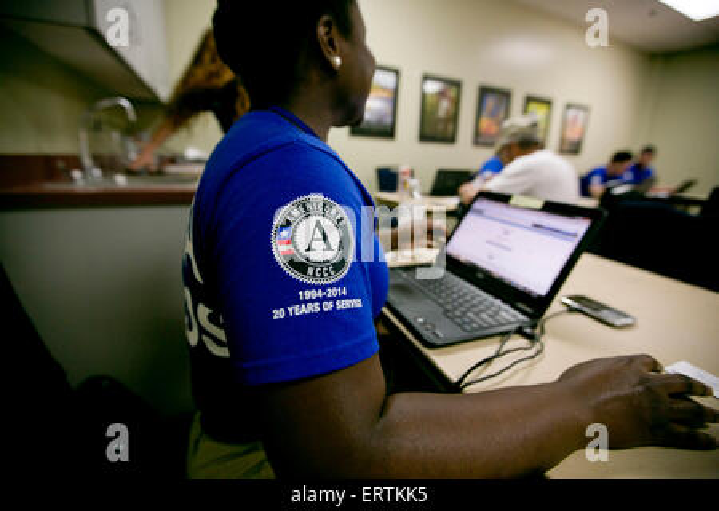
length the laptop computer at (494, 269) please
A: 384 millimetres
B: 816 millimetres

A: 384 millimetres

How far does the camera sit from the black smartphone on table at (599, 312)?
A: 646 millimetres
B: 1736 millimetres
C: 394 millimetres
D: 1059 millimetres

A: 646 millimetres

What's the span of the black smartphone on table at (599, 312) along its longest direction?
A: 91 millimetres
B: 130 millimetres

B: 130 millimetres

